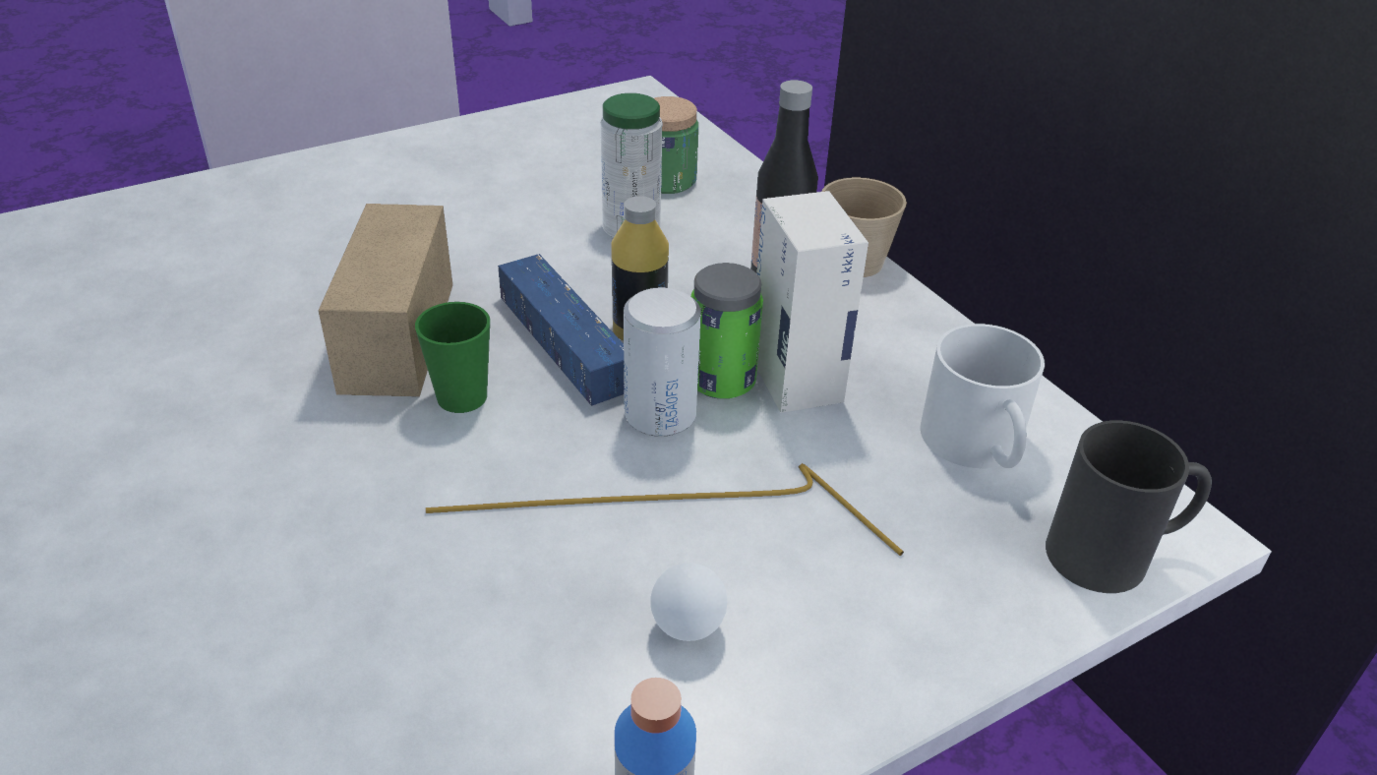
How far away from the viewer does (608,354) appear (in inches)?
40.81

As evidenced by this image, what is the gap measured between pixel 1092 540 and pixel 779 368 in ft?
1.02

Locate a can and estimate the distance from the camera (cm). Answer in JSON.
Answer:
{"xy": [661, 361], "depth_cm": 95.4}

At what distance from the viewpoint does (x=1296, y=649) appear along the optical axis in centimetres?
137.0

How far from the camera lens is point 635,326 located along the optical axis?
3.089 ft

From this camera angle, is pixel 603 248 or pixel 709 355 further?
pixel 603 248

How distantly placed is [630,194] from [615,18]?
284.3 cm

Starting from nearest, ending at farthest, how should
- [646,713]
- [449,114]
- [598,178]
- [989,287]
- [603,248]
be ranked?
[646,713] < [603,248] < [598,178] < [989,287] < [449,114]

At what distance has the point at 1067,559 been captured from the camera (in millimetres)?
885

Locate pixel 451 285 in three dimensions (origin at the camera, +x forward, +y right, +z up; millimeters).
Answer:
(1183, -249, 107)

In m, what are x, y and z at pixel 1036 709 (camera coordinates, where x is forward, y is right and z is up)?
(1.721, 0.533, -0.494)

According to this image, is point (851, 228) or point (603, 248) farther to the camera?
point (603, 248)

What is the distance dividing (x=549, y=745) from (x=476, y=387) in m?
0.36

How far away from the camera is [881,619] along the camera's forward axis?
33.75 inches

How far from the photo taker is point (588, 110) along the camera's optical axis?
152.5 centimetres

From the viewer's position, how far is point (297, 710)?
2.557 feet

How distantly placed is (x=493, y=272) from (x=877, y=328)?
0.41 m

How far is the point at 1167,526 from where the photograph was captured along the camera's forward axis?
35.45 inches
